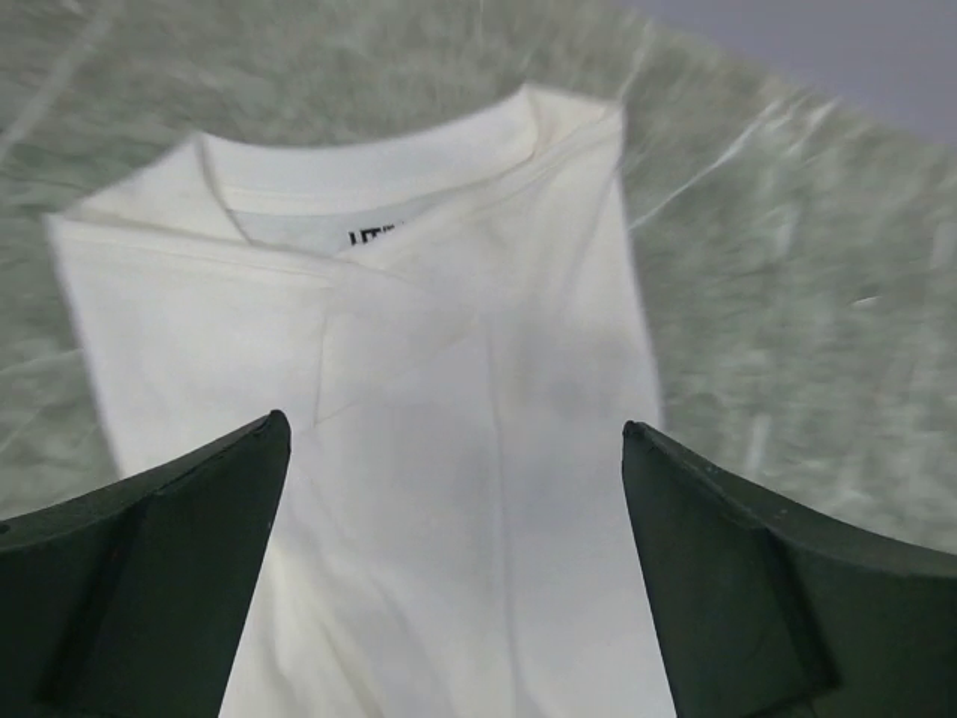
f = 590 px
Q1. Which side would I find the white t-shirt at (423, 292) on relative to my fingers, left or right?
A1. Should be left.

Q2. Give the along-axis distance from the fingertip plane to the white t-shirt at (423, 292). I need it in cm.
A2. Around 11.5 centimetres forward.

